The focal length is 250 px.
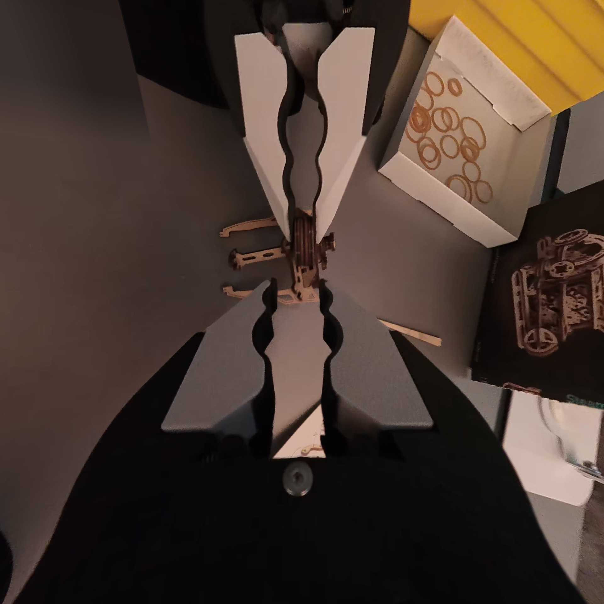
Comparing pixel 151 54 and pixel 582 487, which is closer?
pixel 151 54

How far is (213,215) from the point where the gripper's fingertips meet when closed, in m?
0.110

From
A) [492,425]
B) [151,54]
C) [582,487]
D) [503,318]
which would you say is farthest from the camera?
[582,487]

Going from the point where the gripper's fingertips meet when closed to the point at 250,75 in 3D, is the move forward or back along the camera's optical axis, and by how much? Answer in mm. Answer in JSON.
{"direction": "back", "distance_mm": 27}

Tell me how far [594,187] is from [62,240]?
44.1 cm

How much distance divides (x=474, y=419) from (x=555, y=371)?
22.4 cm

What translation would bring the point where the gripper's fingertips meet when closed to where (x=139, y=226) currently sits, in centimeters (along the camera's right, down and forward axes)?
(-12.3, -4.5, 4.1)

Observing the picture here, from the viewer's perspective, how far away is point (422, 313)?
0.269 meters

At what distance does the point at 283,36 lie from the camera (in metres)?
0.133

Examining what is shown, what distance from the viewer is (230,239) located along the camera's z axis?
214 millimetres

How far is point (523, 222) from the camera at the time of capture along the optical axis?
0.278m

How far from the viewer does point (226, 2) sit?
0.115 meters

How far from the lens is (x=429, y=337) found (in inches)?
10.44

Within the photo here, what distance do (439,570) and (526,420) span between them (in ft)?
1.208

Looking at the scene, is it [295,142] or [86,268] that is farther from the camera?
[295,142]

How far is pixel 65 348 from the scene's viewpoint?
0.174 meters

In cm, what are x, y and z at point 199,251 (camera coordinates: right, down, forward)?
(-8.3, -4.1, 20.6)

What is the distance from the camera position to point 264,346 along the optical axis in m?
0.108

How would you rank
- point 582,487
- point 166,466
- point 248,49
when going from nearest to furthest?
point 166,466, point 248,49, point 582,487

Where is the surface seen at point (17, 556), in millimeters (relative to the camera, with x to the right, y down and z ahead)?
(-177, 158, 158)

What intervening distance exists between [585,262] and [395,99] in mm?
244

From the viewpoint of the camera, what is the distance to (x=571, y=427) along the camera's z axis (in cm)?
31.2

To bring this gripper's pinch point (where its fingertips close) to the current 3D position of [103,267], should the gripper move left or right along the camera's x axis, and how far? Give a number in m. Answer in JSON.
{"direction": "left", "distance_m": 0.143}

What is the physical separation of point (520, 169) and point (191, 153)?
377 millimetres

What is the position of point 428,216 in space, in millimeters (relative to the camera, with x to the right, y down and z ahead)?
(141, -95, 282)

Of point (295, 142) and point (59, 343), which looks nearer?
point (59, 343)

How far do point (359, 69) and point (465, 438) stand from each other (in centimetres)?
15.5
